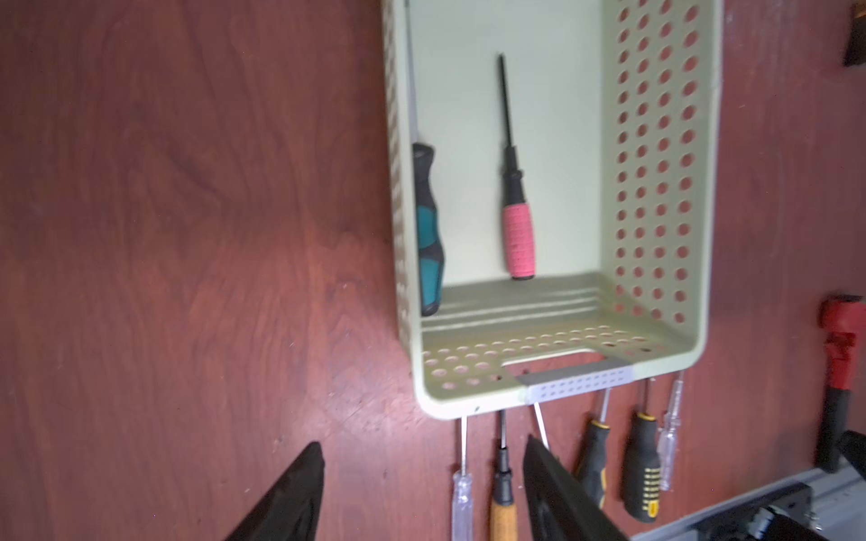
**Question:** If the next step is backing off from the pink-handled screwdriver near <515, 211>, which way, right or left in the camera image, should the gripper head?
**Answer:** left

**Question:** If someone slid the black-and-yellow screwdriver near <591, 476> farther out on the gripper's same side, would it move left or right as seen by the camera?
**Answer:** right

